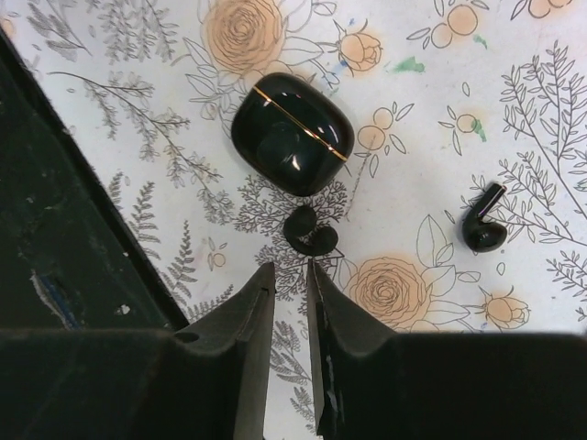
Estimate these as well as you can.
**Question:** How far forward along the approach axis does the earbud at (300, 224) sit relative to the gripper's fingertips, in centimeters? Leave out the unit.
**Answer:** 3.3

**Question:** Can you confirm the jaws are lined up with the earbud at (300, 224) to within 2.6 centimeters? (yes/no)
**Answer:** Yes

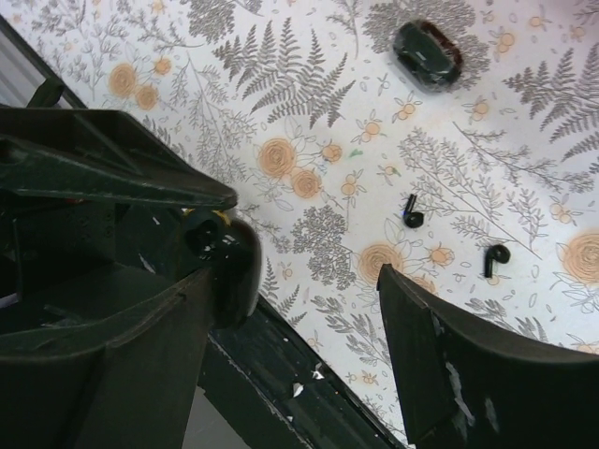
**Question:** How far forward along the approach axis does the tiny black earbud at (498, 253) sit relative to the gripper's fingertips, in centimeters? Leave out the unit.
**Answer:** 10.1

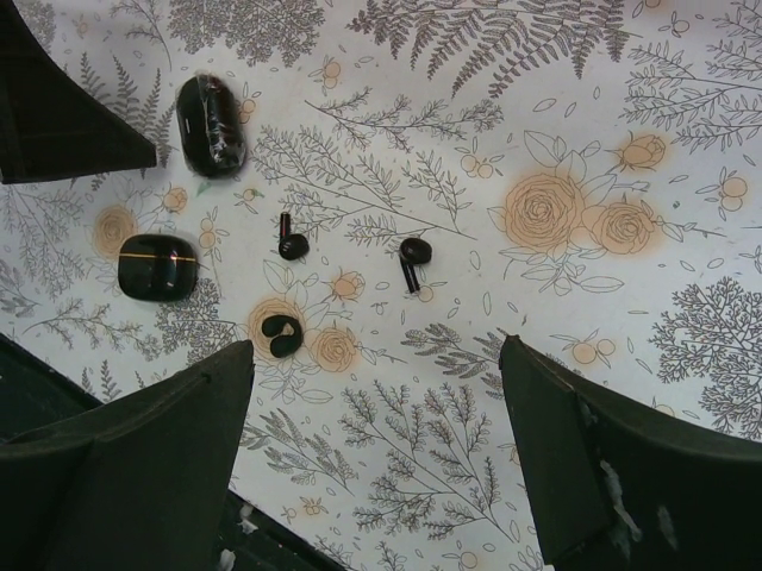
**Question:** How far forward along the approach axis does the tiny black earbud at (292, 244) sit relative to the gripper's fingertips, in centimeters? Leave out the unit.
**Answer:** 12.1

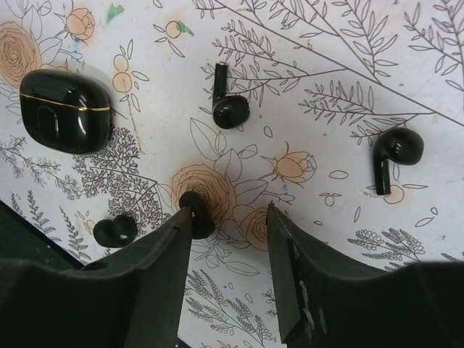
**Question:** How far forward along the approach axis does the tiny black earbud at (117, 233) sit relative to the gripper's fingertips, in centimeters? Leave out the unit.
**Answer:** 0.6

